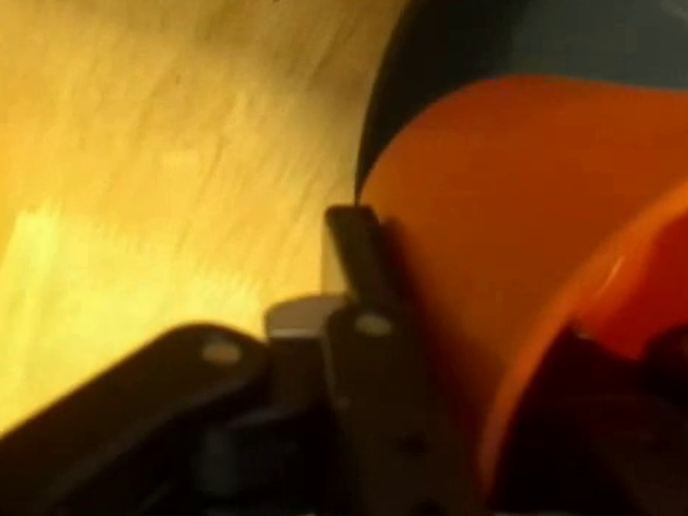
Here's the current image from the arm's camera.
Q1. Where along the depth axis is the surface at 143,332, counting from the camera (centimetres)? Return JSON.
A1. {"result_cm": 29.4}

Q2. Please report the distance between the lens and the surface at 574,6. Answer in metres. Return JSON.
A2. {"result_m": 0.248}

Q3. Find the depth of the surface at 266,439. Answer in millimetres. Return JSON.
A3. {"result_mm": 123}

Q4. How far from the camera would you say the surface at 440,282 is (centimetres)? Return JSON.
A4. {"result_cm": 14.3}

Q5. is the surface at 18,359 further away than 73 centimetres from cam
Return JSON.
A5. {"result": false}

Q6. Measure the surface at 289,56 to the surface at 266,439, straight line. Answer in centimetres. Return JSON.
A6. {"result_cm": 14.8}

